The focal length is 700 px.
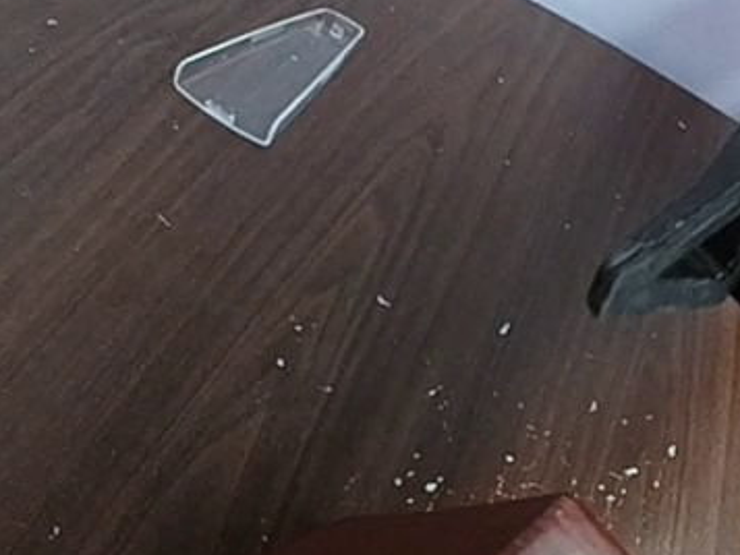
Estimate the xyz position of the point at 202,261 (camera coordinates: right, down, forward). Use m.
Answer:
(-0.086, -0.008, 0.349)

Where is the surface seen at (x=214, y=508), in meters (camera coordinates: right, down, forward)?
(-0.067, 0.096, 0.280)

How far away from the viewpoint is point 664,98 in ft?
1.86

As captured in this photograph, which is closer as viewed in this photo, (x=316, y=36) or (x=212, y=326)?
(x=212, y=326)

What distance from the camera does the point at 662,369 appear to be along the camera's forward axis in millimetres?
384

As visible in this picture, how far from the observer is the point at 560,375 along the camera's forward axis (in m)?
0.36

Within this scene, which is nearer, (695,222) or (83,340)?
(695,222)

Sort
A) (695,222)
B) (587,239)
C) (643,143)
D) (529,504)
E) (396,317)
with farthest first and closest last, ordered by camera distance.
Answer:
(643,143) > (587,239) > (396,317) > (695,222) > (529,504)

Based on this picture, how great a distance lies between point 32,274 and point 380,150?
219 mm

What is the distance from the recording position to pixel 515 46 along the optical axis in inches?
21.40

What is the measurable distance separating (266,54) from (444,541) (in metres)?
0.40

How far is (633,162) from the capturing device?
0.49m

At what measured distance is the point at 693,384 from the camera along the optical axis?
383mm

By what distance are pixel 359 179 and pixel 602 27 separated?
0.39m

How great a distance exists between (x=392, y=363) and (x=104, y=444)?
144 millimetres

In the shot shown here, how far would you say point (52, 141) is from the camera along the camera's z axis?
1.205 feet

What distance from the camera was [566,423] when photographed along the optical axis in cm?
34.7

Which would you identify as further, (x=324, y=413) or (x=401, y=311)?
(x=401, y=311)

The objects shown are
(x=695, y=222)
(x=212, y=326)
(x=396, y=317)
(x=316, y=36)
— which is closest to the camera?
(x=695, y=222)

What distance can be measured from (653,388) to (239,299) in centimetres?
23.5

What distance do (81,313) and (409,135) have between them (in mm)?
233

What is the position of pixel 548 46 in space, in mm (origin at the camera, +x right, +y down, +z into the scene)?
(149, -199, 560)

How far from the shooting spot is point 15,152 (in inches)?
14.06
